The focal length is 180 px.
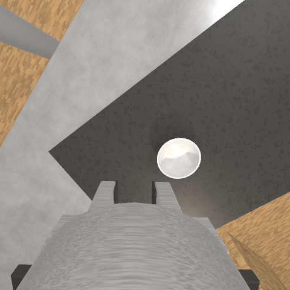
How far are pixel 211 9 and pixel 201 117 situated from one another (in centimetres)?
20.0

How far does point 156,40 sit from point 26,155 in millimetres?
394

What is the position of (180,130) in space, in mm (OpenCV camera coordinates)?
(80, -32, 404)

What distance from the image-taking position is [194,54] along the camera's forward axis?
0.360 metres

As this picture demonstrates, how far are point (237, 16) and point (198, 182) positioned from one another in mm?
350

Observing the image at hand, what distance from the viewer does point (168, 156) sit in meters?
0.416

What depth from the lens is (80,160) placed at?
419 millimetres

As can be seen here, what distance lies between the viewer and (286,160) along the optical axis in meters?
0.430

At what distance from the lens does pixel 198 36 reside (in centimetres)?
35.1

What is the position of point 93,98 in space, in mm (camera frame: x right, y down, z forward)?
(-113, -102, 380)

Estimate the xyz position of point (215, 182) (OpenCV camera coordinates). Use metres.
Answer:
(0.169, 0.092, 0.442)

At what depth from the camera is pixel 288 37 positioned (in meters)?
0.357

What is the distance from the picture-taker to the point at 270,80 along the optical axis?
378mm

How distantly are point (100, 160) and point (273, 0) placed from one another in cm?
46.3

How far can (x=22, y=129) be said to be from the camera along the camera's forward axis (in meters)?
0.396

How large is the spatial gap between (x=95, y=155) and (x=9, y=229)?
1.139 feet

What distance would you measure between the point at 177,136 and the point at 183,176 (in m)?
0.091

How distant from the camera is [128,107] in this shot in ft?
1.268
